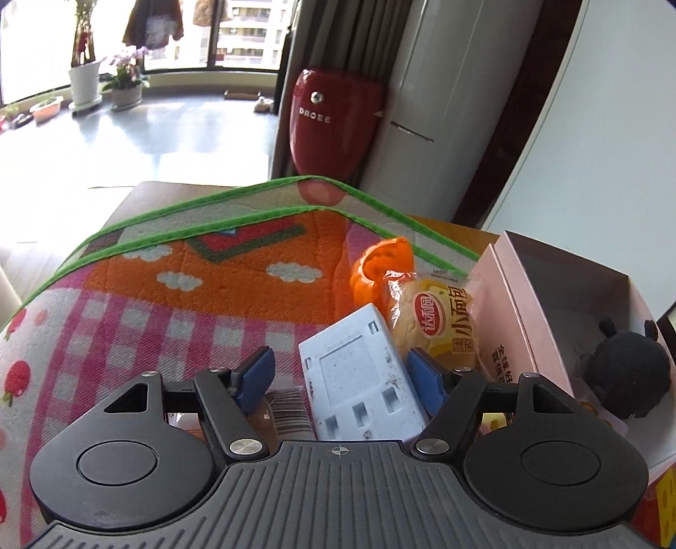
Say the depth of the point at <292, 48>. Use centimeters. A rough figure will do. Don't use digits. seventy-seven centimetres
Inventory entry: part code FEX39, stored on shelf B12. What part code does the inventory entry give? FEX39
Can you tell me which is farther away, the red bin located at <334, 123> or the pink box located at <528, 304>? the red bin
I need to know which is nearer the camera, the point at <527, 377> or the point at <82, 360>. the point at <527, 377>
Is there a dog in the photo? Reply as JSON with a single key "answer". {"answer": "no"}
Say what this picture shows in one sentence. A gripper is seen above a patterned mat holding several small items and a pink box, in a room with bright windows.
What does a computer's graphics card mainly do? It processes images and video so they can be shown on a screen.
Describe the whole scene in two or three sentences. A dark gripper with blue-tipped fingers is over a colourful mat with green edging, where a white rectangular object, a wrapped packet, an orange object and an open pink box sit close together. Behind them are a red container and a tall pale cabinet-like unit. Sunlight comes through windows at the back, where potted plants stand on the floor.
What depth does the camera see the packaged bun located at <444, 321> at in centimeters? A rough figure will do. Don't use digits. seventeen centimetres
